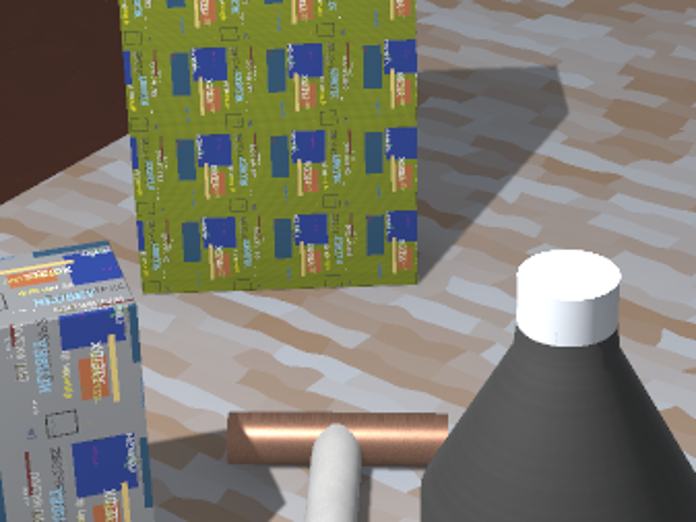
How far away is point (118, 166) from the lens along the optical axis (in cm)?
141.8

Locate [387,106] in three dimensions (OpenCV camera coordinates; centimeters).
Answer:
(2.1, -8.4, 122.2)

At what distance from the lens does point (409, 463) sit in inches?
43.72

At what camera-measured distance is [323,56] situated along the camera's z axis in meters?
1.206

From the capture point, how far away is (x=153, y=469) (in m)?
1.122

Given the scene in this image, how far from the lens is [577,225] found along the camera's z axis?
52.57 inches

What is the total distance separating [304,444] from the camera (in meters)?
1.107

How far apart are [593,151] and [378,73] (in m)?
0.251

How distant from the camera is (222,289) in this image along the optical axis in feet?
4.184

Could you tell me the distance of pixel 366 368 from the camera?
120.2 centimetres

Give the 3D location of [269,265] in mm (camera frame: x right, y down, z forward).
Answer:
(-45, 2, 1268)

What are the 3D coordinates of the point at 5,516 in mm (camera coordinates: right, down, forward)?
(-148, 110, 953)

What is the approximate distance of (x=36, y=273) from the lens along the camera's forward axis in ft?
3.105

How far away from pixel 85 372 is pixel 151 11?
1.035 feet
